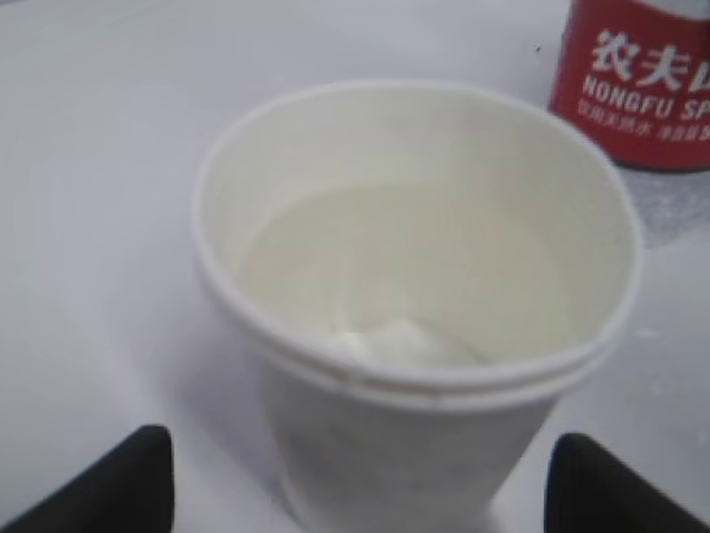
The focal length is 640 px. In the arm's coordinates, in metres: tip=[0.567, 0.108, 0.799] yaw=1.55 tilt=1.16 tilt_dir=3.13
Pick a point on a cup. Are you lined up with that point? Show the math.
Cup: at (419, 326)
Going straight down, the gripper lands at: (364, 528)
Error right in the picture ≈ 0.015 m
Error up in the picture ≈ 0.054 m
Picture right, in the arm's axes = (cos(yaw), sin(yaw)) = (cos(1.55), sin(1.55)) = (0.021, 1.000)
Picture up, in the arm's axes = (-sin(yaw), cos(yaw)) = (-1.000, 0.021)
Move = error right × picture right + error up × picture up = 0.015 × (0.021, 1.000) + 0.054 × (-1.000, 0.021) = (-0.054, 0.016) m
New position = tip + move = (0.567, 0.108) + (-0.054, 0.016) = (0.513, 0.124) m
Distance to move = √((-0.054)² + 0.016²) = 0.056 m
Lined up (within 0.02 m)? 0.056 ≥ 0.02, so no
